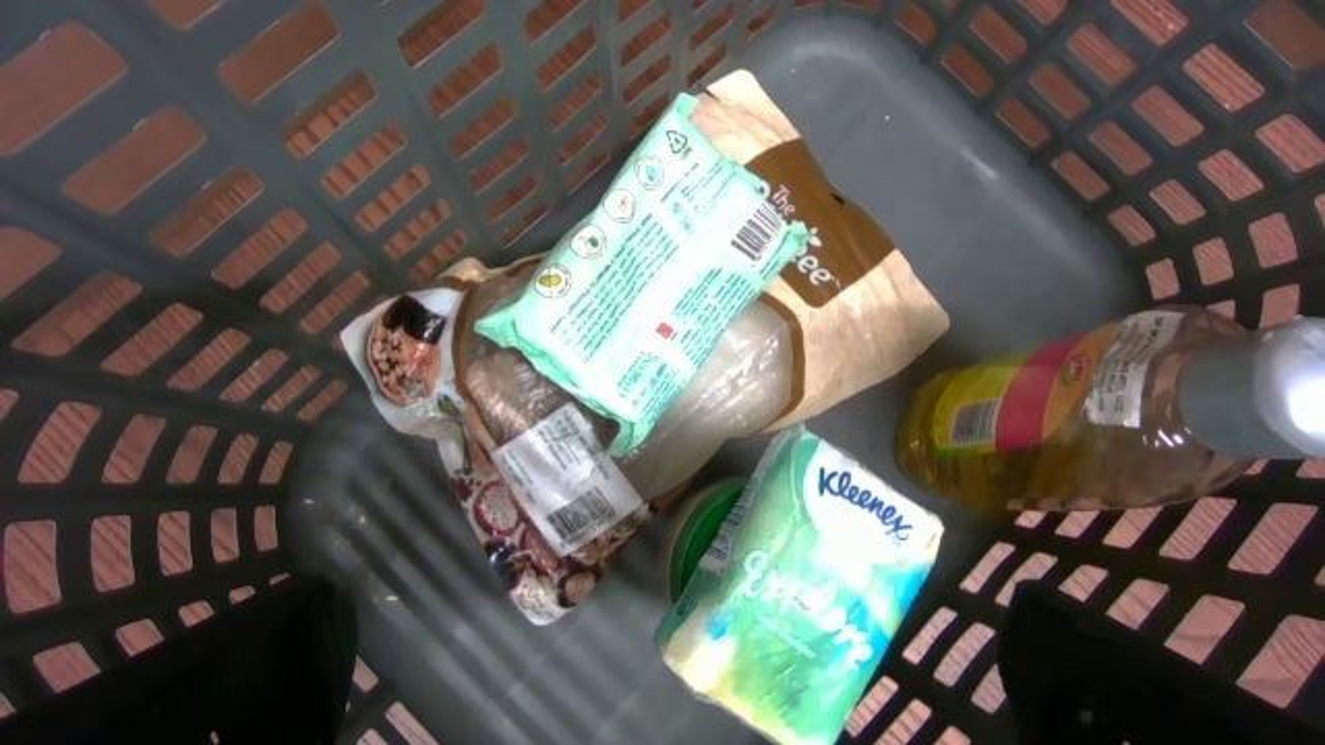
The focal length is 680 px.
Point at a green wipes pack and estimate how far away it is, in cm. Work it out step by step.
Pixel: (644, 270)
Edges: (586, 217), (719, 336)
Span in the image = √((719 − 586)² + (336 − 217)²) = 178 px
True span ≈ 6.5 cm
Distance from the camera = focal length × true span / span in the image = 680 × 6.5 / 178 = 24.8 cm
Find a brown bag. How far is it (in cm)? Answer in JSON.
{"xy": [860, 290], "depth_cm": 29.3}
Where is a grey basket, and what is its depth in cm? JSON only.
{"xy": [934, 143], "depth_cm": 32.7}
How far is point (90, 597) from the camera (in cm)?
17.3
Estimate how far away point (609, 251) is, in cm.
23.8
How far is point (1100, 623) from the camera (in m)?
0.077
